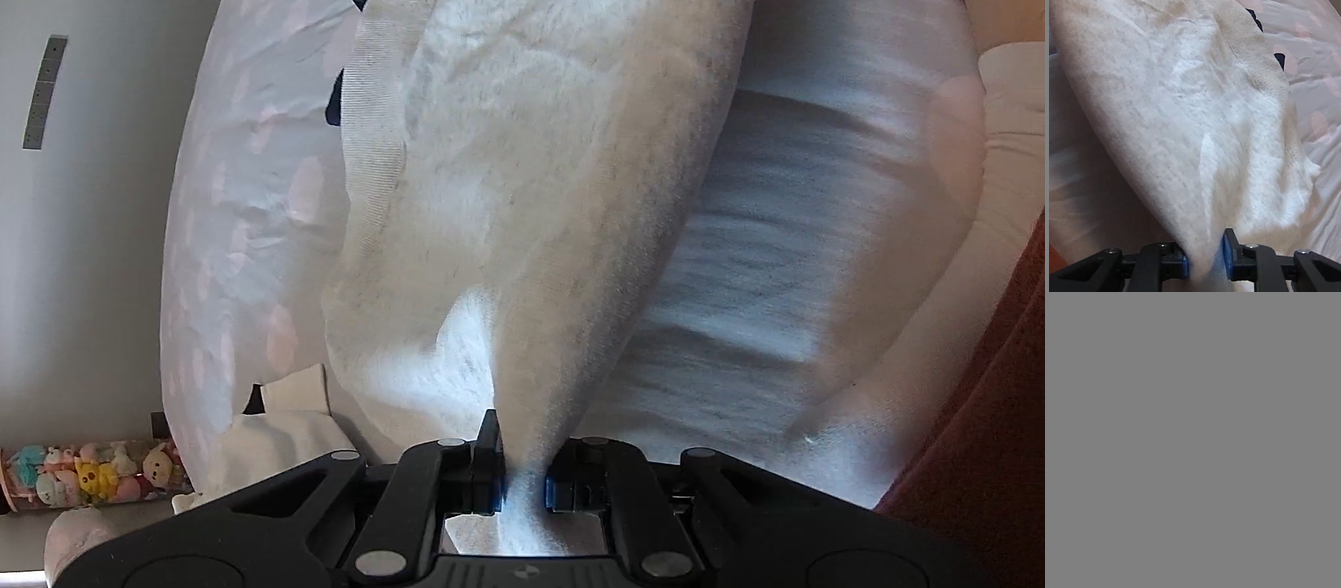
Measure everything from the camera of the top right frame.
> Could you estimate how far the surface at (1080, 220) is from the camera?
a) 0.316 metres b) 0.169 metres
b
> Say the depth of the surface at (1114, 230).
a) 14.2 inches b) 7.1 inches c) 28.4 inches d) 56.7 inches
b
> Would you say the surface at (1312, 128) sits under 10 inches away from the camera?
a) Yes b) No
b
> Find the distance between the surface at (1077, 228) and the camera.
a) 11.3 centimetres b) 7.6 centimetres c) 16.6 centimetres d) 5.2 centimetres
c
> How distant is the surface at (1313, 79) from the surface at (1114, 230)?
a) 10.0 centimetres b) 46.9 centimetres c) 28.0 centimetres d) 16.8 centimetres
b
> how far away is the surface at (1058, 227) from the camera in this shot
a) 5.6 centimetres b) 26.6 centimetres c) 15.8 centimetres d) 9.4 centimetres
c
